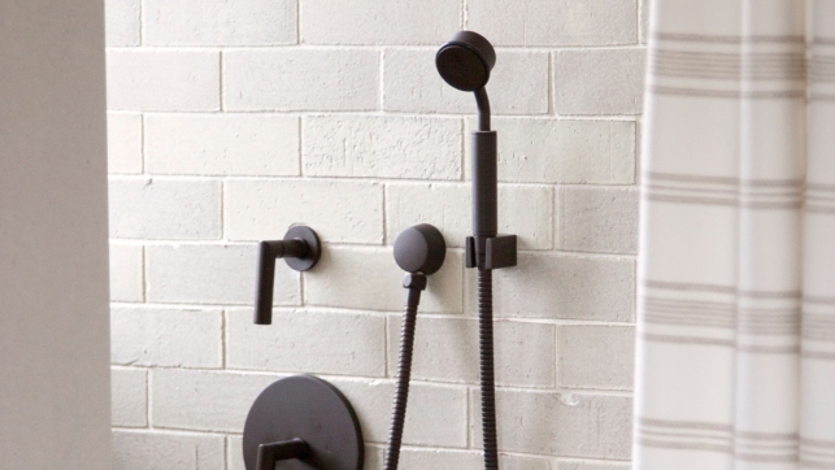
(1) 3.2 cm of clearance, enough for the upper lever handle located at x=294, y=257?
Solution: no
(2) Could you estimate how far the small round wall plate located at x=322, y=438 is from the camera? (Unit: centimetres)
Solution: It's roughly 238.4 cm from the lens.
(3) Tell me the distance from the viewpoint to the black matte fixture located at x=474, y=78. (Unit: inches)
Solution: 85.6 in.
